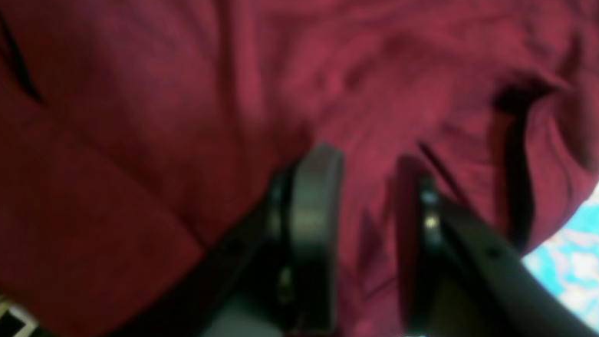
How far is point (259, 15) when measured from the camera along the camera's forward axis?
0.16 metres

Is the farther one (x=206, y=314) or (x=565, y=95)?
(x=565, y=95)

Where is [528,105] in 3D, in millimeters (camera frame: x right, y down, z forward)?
(95, -26, 165)

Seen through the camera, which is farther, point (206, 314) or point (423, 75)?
point (423, 75)

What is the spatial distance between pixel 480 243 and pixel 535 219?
10.6 centimetres

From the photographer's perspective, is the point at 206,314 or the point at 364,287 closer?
the point at 206,314

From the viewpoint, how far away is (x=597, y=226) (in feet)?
0.60

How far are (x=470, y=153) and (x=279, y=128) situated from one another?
7.6 cm

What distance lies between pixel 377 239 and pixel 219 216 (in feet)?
0.20

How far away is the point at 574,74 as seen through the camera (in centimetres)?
17.0

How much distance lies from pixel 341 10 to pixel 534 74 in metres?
0.08

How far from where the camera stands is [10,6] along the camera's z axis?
6.26 inches

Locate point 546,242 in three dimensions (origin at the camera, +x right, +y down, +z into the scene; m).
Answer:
(0.116, 0.034, 0.181)

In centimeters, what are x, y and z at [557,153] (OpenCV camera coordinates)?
(10.8, -0.7, 16.4)

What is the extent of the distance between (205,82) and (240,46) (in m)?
0.02

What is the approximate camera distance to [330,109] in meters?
0.16

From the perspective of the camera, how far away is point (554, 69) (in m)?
0.17

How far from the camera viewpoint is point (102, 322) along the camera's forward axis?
154mm

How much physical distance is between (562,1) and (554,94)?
0.04 m

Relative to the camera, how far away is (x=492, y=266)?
69 millimetres

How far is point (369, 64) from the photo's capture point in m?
0.17
